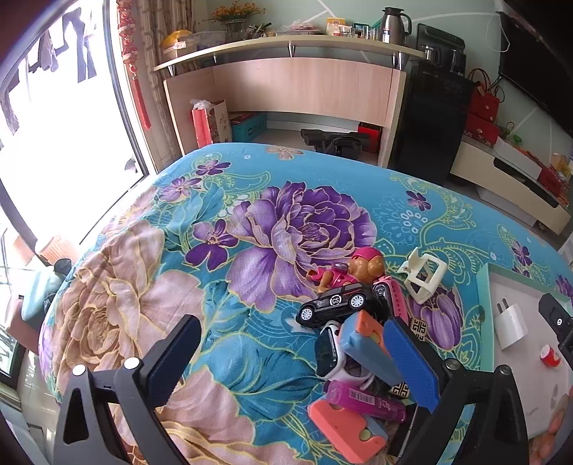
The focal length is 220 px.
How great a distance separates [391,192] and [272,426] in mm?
345

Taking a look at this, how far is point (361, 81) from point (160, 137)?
1.293m

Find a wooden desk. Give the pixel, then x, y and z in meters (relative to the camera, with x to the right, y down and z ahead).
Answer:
[297, 89], at (0.045, -1.019, 1.098)

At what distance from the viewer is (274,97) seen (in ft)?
3.899

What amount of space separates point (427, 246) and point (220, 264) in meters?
0.264

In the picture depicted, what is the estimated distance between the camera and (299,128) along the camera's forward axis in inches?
58.57

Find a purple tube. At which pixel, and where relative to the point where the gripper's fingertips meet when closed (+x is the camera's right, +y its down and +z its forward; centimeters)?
[365,396], offset (5.6, 7.4, 0.2)

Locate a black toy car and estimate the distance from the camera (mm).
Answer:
(334,303), 168 mm

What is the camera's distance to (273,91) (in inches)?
45.41

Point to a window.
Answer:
(53, 125)

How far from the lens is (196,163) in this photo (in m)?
0.393

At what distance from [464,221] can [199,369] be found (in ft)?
1.363

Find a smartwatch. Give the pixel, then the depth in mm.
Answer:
(328,352), 153 mm

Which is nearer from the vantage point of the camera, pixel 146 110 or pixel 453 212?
pixel 453 212

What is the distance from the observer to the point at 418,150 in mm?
979

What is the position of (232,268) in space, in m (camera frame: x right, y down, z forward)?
(-0.065, 0.018, 0.240)

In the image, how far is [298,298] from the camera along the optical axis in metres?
0.218

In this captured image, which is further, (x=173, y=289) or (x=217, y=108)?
(x=217, y=108)

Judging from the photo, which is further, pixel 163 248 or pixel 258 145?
pixel 258 145

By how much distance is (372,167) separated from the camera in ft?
1.214

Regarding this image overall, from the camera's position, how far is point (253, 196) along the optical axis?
0.316 meters

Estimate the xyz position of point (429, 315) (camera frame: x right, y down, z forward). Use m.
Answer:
(0.152, 0.069, 0.200)
